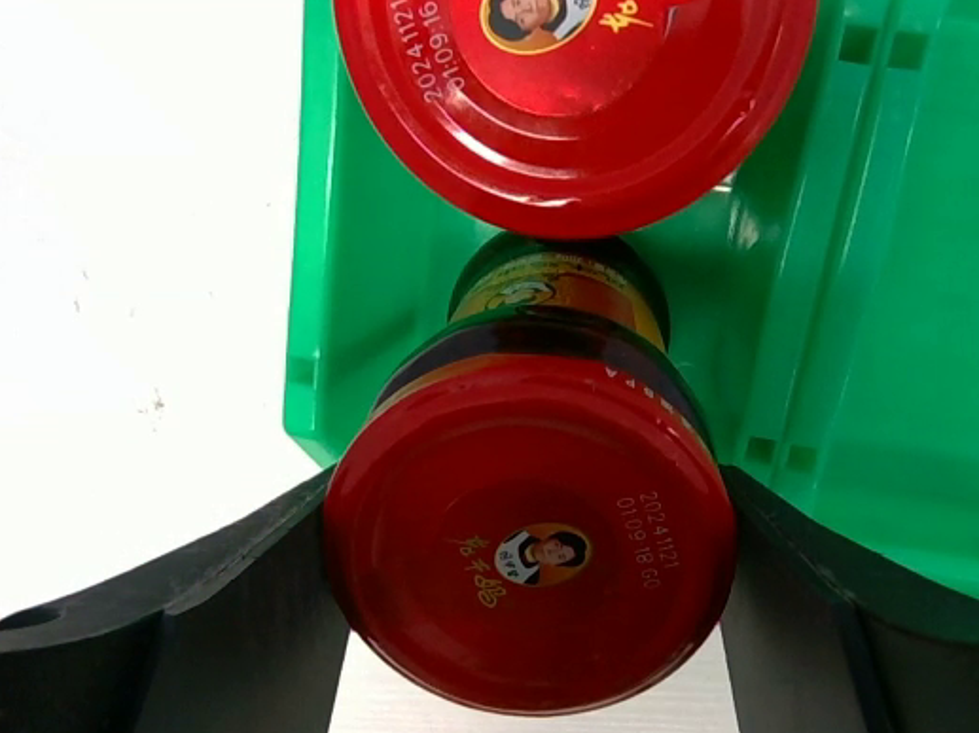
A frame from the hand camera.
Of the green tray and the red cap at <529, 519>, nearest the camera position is the red cap.
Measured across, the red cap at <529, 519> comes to 6.2 cm.
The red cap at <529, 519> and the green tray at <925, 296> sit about 17.7 cm from each other.
